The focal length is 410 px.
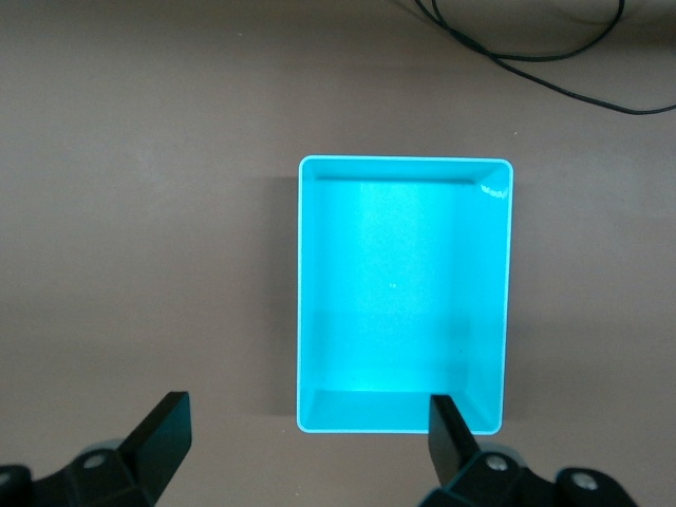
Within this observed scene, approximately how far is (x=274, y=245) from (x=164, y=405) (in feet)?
1.415

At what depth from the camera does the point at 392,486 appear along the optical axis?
1.911 ft

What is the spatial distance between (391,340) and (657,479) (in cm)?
43.3

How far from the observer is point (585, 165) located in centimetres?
55.5

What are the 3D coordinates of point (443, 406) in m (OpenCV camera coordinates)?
(0.034, 0.050, 0.134)

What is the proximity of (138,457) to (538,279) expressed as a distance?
56.0cm

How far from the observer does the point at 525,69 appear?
547 millimetres

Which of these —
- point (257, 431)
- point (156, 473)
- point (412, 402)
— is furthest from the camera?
point (257, 431)

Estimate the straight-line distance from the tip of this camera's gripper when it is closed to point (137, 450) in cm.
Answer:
6.9

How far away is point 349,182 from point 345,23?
211 mm

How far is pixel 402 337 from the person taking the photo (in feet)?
1.859

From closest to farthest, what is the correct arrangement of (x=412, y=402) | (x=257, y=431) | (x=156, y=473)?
(x=156, y=473), (x=412, y=402), (x=257, y=431)

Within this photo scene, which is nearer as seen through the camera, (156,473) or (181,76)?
(156,473)

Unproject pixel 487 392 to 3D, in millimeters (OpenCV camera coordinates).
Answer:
(176, 165, 489)

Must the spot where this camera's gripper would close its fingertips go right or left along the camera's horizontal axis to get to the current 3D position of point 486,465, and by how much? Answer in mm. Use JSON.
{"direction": "right", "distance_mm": 48}

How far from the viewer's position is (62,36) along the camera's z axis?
1.784 feet

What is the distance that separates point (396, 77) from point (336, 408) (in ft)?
1.456

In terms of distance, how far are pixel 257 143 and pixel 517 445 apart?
559 millimetres

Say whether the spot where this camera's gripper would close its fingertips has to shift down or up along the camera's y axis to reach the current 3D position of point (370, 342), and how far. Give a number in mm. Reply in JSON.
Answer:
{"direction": "down", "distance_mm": 62}

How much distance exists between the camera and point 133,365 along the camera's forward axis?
0.572m

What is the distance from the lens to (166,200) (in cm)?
55.8

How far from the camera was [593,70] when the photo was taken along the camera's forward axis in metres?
0.547

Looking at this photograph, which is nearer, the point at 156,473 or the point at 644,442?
the point at 156,473

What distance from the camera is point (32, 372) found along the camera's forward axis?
22.53 inches

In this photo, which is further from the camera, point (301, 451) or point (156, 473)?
point (301, 451)

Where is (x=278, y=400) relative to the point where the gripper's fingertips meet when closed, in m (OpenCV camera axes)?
(-0.077, 0.145, 0.411)

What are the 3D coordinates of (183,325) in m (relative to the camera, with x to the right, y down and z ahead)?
(-0.219, 0.098, 0.568)
